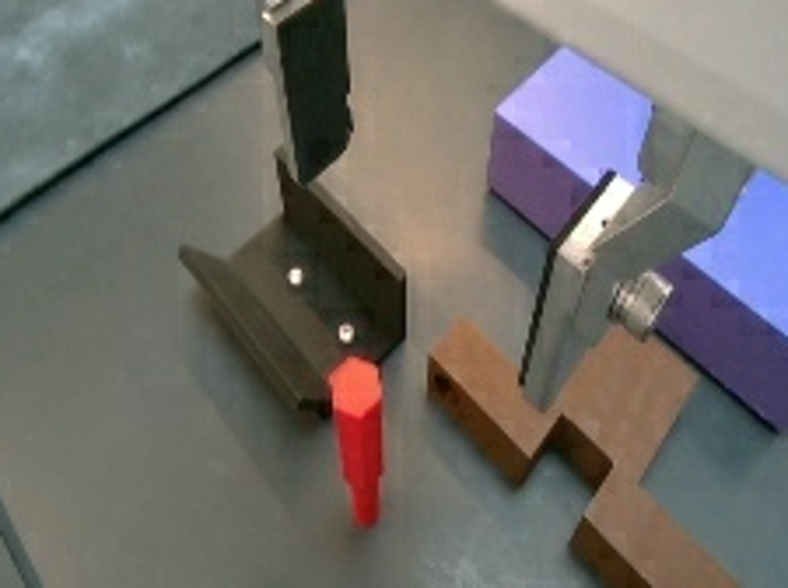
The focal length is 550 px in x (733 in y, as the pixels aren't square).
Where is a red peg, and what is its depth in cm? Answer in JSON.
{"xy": [362, 442], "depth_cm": 23.5}
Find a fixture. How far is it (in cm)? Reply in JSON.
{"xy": [299, 302], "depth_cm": 36.2}
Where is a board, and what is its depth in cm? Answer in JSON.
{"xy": [579, 134], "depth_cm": 36.3}
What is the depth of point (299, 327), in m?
0.35
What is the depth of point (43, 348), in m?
0.35
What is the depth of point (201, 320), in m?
0.36
